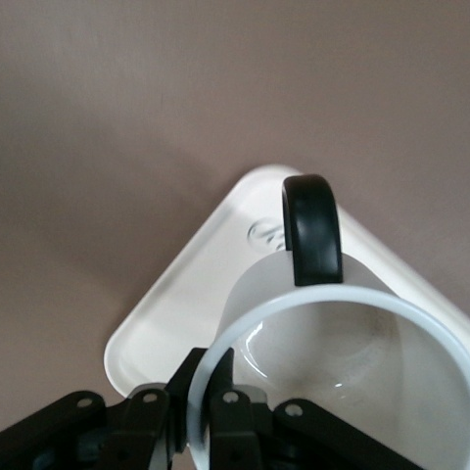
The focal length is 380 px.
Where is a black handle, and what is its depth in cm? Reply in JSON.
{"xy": [311, 229], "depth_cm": 12.7}
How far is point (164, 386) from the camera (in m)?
0.129
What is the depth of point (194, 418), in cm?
13.0
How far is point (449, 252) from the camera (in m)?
0.297
